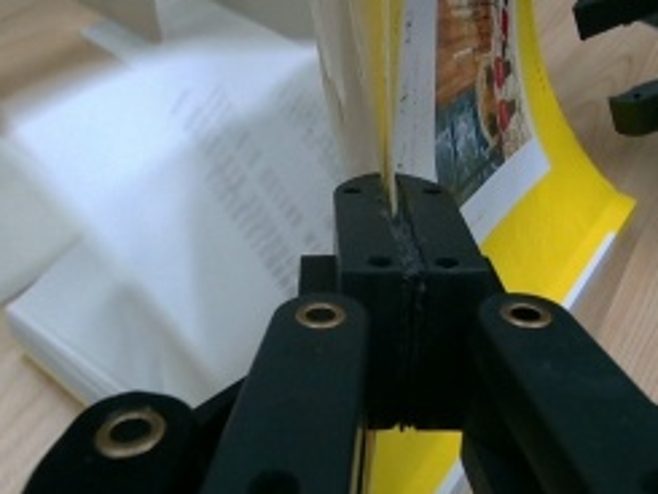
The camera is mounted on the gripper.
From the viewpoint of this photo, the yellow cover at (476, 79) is 20.1 cm away.
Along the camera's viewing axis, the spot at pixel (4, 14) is 33.9 cm out.
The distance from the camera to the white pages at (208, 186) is 26.7 cm.
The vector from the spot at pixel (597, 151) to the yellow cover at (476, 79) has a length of 15.6 cm.
